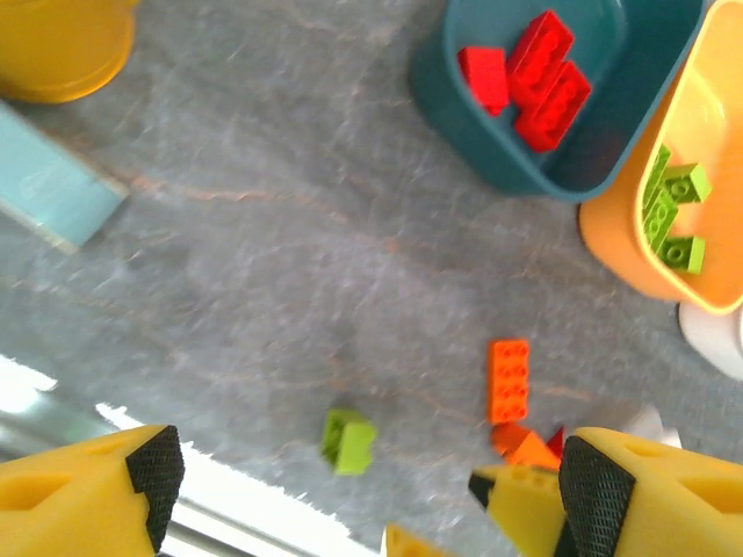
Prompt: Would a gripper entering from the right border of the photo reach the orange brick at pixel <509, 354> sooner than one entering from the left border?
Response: Yes

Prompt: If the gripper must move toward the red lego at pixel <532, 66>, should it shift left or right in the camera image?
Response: Right

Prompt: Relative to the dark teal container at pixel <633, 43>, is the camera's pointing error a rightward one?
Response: No

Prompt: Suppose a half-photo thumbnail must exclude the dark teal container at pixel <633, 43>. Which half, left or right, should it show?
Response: Left

